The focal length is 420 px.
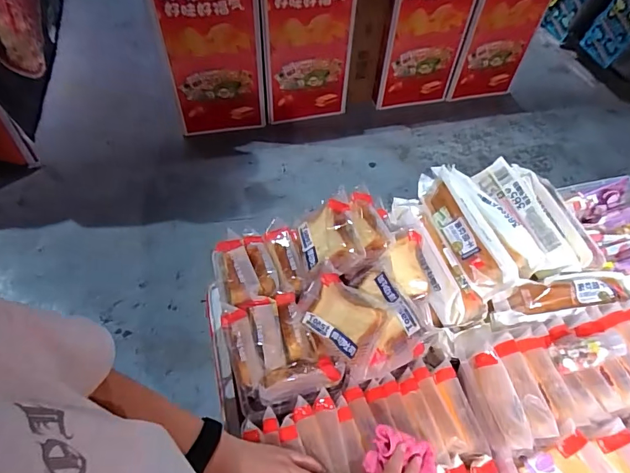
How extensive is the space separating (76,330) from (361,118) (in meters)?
1.772

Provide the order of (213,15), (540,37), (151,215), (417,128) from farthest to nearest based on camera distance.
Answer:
(540,37) > (417,128) > (151,215) > (213,15)

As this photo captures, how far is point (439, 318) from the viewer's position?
0.640 m

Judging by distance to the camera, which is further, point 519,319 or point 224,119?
point 224,119

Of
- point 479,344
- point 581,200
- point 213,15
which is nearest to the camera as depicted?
point 479,344

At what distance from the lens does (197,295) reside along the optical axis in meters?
1.572

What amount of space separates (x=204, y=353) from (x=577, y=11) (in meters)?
2.598

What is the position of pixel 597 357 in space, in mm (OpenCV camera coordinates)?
(364, 156, 533)

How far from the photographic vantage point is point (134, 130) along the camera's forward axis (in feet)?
6.167

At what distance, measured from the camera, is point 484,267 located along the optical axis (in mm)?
631

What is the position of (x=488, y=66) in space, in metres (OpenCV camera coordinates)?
(0.826, -0.810, 1.987)

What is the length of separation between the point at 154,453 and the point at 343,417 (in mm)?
284

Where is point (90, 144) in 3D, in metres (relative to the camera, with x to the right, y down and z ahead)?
(-0.942, -0.385, 1.817)

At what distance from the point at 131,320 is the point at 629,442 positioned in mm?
1414

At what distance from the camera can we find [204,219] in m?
1.703

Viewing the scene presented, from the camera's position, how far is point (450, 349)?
2.003 ft

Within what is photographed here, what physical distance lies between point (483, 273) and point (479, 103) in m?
1.697

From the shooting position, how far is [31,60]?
1.830m

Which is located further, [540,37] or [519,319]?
[540,37]

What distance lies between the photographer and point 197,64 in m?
1.626

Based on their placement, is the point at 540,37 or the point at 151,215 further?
the point at 540,37

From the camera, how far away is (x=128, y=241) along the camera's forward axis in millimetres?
1634

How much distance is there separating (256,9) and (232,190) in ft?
2.340
